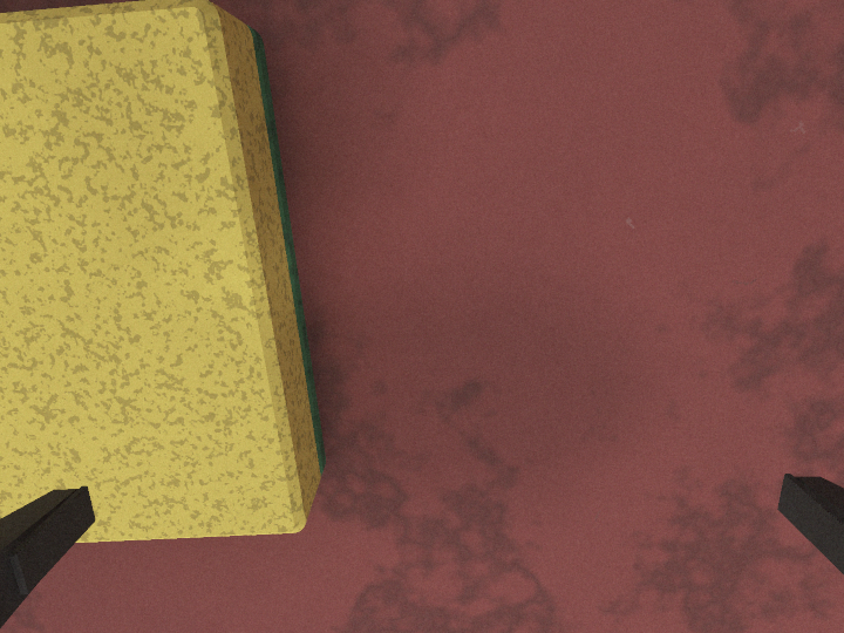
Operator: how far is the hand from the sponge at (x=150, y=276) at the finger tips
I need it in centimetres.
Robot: Roughly 6.5 centimetres.
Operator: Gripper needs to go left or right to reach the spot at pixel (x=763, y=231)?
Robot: Right.
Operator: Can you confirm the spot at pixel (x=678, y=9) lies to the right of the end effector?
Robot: Yes.
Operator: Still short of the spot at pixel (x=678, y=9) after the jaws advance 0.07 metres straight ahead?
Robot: No.
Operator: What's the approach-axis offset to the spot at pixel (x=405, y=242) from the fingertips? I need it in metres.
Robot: Roughly 0.049 metres.
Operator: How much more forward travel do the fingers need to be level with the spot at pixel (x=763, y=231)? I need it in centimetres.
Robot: Roughly 4.8 centimetres.
